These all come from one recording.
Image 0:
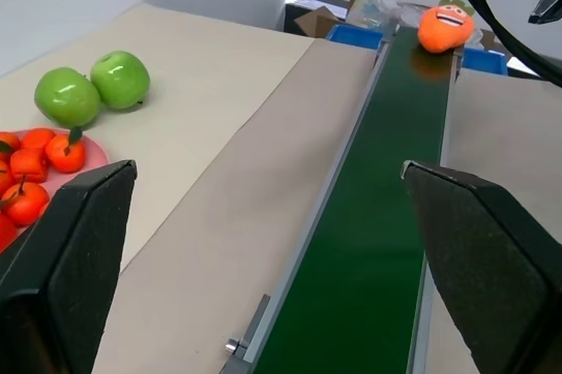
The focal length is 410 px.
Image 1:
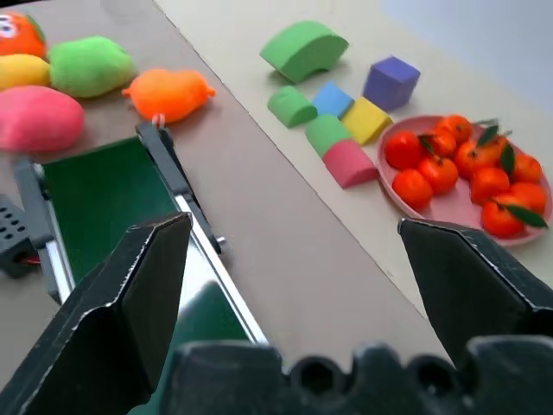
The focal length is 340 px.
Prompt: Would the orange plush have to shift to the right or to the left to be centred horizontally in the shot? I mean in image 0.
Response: left

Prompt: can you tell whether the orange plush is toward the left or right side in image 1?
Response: left

